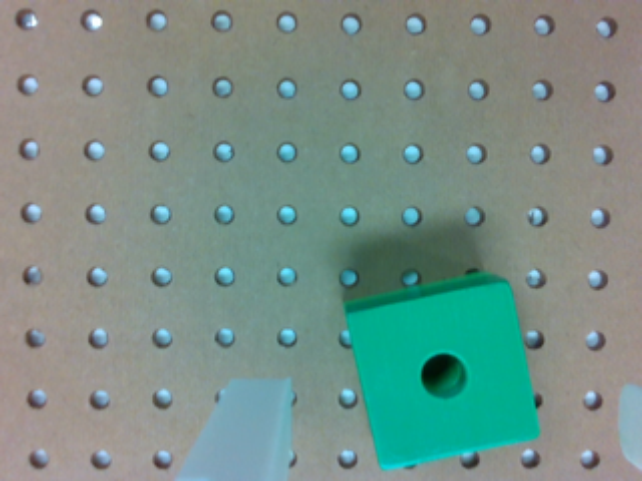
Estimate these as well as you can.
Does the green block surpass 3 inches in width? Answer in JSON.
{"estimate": false}
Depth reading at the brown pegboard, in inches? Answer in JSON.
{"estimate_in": 9.5}
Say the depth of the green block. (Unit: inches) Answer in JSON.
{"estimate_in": 8.8}
